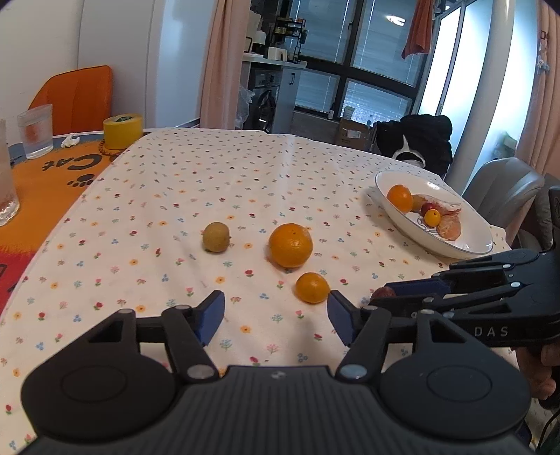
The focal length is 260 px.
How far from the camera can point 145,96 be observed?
772mm

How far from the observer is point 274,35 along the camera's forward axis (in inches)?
87.13

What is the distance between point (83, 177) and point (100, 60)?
86.9 centimetres

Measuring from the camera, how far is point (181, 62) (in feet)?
2.68

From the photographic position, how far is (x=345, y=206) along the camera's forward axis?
34.1cm

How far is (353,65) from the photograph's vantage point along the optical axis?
224.5 cm

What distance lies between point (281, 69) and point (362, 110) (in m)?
1.13

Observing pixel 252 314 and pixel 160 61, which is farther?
pixel 160 61

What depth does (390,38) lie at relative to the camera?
193.4 centimetres

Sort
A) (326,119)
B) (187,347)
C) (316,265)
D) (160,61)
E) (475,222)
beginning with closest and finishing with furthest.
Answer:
(187,347), (316,265), (475,222), (160,61), (326,119)

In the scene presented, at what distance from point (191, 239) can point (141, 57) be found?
885 millimetres

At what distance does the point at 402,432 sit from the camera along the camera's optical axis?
0.04m

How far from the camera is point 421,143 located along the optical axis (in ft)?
3.60

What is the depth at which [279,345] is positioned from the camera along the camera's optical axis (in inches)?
6.72

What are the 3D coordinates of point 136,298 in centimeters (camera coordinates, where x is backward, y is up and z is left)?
(-17.7, -5.0, 11.0)

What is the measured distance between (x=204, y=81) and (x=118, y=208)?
3.396ft

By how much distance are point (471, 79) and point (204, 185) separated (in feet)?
5.46

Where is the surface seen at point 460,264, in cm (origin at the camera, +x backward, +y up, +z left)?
(-17.8, -2.5, -15.3)

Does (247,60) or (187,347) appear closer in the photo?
(187,347)

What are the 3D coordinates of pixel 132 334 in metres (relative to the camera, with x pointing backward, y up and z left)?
(-0.072, -0.033, 0.048)

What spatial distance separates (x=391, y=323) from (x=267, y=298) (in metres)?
0.13

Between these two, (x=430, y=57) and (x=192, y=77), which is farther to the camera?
(x=430, y=57)

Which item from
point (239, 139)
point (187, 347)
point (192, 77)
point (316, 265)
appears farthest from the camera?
point (192, 77)
